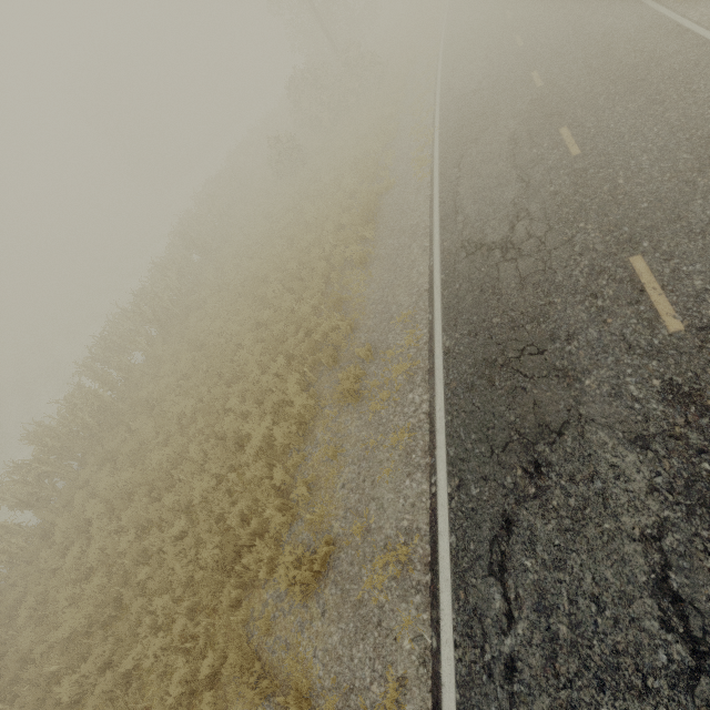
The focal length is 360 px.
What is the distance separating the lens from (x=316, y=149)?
21641 millimetres

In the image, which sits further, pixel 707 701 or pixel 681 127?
pixel 681 127

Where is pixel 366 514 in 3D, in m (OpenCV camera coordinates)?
(0.20, 2.80, 6.24)

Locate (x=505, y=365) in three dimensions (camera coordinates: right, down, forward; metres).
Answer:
(2.68, 0.19, 6.34)

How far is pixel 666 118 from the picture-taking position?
314 inches

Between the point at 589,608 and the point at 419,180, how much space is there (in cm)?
1269

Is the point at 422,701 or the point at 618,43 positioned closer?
the point at 422,701

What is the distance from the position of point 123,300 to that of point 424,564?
29085 millimetres

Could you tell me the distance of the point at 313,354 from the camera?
9.94m

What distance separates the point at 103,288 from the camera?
33.0m

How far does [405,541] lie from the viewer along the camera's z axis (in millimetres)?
5621

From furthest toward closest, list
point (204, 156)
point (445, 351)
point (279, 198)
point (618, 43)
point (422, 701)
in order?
1. point (204, 156)
2. point (279, 198)
3. point (618, 43)
4. point (445, 351)
5. point (422, 701)

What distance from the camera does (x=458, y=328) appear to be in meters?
7.45

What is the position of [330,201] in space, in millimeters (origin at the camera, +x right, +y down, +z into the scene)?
(-1091, -6719, 15523)

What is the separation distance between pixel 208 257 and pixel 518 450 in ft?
61.2

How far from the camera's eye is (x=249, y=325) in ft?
41.0

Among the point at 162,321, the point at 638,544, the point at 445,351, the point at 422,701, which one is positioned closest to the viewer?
the point at 638,544

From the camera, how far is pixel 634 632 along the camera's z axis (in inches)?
145

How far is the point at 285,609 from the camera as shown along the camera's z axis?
596 cm

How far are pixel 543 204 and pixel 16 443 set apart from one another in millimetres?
26473

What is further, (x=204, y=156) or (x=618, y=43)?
(x=204, y=156)

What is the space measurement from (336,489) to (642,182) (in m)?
8.68

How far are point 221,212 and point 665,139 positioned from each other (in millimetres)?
20603
